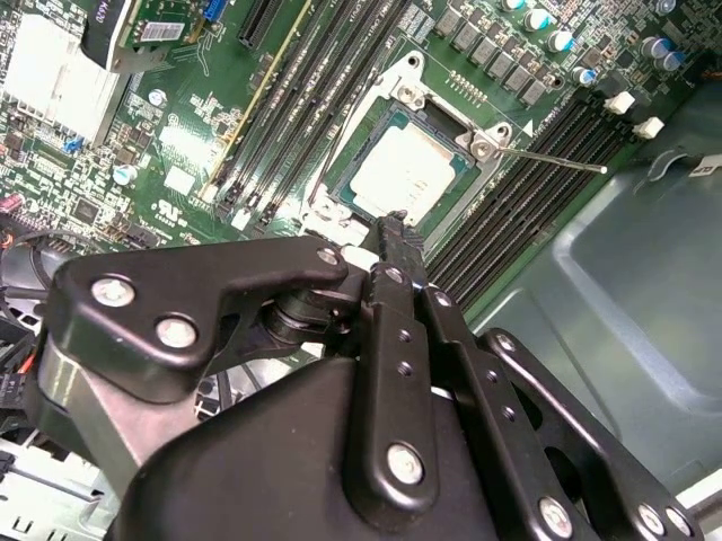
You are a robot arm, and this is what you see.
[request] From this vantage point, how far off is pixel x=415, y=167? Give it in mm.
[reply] Approx. 222 millimetres.
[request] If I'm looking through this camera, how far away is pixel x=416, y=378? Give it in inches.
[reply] Approx. 3.4 inches.
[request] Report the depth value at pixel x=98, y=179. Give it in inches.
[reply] Approx. 9.2 inches.
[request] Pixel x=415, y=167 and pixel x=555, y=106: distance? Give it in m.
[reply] Approx. 0.074 metres.
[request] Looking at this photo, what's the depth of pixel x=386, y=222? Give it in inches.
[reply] Approx. 6.5 inches.
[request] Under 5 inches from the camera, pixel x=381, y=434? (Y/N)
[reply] Y.
